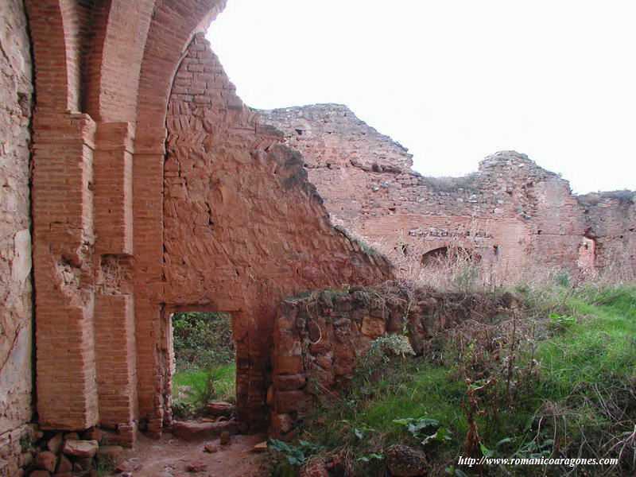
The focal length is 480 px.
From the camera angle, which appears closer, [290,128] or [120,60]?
[120,60]

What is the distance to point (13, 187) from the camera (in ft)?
15.7

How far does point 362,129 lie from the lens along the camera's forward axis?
14.2m

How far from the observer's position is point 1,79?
15.1 feet

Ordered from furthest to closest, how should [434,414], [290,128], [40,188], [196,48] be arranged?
[290,128]
[196,48]
[40,188]
[434,414]

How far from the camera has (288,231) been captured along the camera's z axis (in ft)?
19.7

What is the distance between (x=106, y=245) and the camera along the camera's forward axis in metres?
5.43

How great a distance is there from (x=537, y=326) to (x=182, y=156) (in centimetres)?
453

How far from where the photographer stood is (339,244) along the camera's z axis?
610cm

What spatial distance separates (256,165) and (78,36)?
2.41 metres

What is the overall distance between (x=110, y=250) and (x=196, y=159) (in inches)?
58.2

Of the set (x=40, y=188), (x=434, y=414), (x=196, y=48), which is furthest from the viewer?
(x=196, y=48)

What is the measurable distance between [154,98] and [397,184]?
9424 millimetres

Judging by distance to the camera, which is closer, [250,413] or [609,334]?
[609,334]

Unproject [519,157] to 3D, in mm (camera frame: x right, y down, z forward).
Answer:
(6442, -2605, 15211)

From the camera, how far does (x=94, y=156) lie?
17.7ft

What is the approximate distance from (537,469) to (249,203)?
4.09 metres

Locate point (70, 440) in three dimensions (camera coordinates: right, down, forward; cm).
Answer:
(-265, 216, 509)

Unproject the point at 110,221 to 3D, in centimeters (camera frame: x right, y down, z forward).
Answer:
(-237, -19, 543)

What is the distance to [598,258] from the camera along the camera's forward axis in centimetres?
1573

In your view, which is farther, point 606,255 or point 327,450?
point 606,255

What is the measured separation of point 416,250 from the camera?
542 inches

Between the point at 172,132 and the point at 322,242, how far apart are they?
2.30 meters
